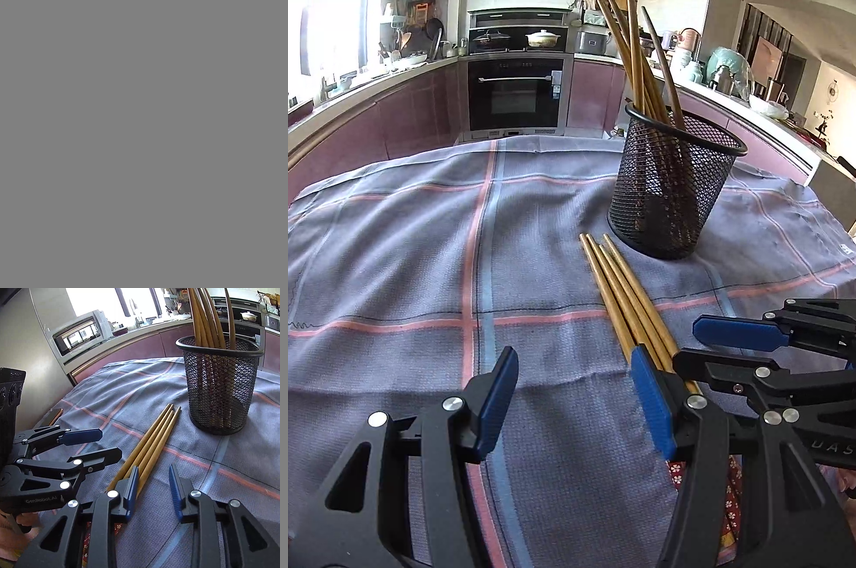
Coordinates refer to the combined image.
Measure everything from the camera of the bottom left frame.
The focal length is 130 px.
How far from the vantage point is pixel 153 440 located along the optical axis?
15.2 cm

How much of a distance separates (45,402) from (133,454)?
461mm

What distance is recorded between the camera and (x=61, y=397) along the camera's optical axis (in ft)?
1.48

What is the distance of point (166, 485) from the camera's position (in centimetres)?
11.5

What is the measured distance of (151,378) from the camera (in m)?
0.26

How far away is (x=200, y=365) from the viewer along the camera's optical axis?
95 millimetres

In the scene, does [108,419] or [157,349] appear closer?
[108,419]

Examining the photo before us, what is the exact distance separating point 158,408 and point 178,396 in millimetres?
39

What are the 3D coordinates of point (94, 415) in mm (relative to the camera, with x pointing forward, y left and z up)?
(232, 84, 22)

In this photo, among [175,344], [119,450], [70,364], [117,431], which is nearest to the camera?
[119,450]

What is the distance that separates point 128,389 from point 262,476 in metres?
0.25

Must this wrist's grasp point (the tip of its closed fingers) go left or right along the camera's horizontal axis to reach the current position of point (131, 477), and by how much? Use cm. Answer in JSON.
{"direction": "left", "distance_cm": 2.1}

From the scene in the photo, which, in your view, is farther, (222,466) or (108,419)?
(108,419)

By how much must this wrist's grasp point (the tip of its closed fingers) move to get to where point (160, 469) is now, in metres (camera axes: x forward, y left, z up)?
(0.002, -0.006, 0.004)

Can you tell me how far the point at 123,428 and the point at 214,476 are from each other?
0.13m

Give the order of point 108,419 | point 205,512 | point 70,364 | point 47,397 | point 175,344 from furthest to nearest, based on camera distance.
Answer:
point 175,344 → point 70,364 → point 47,397 → point 108,419 → point 205,512

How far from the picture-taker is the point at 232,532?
0.129ft

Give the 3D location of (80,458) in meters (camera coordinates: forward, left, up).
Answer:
(0.109, 0.054, -0.027)

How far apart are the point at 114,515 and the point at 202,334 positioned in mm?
187

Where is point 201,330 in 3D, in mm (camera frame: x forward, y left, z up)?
(112, -66, 116)

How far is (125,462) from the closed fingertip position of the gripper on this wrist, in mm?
35

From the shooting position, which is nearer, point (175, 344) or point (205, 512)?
point (205, 512)

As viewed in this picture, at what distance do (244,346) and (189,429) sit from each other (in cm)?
12.6

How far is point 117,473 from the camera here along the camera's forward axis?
0.441 feet

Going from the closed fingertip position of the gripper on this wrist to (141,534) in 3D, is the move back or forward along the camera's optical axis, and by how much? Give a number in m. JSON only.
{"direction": "back", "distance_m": 0.037}

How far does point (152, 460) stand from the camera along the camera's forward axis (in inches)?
5.24

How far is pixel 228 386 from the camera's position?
0.09 meters
